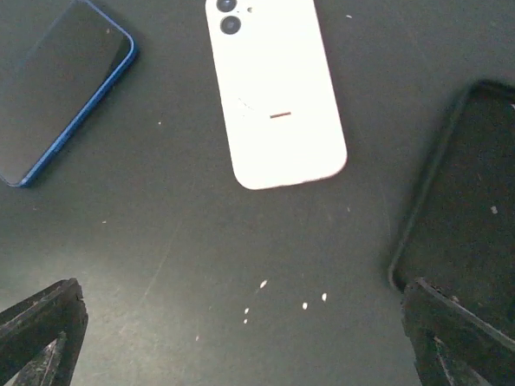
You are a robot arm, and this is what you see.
Prompt: Q: how far are the fingertips from the black phone case @ (456, 240)?
Response: 17.7 cm

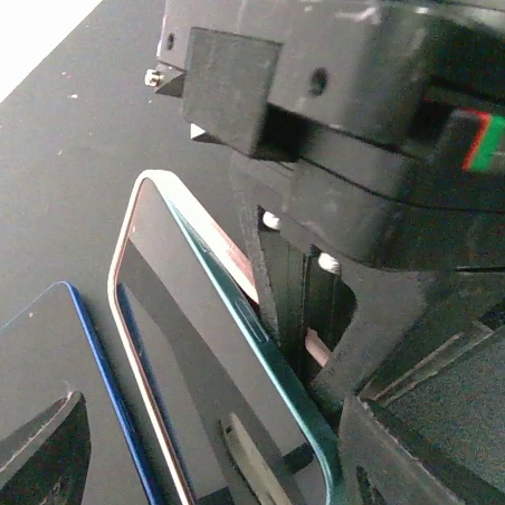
Prompt: Q: how far are the fingertips from the phone @ (45, 356)?
Response: 15.0 cm

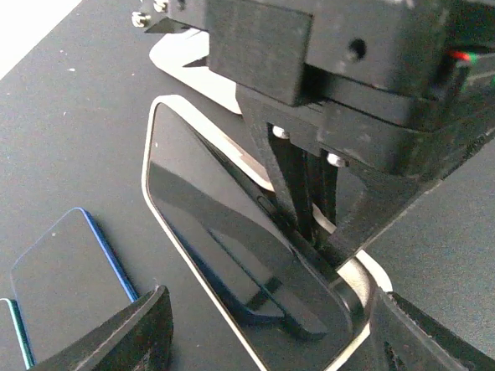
Prompt: Q: how far are the fingertips from the phone @ (69, 281)?
Response: 18.1 cm

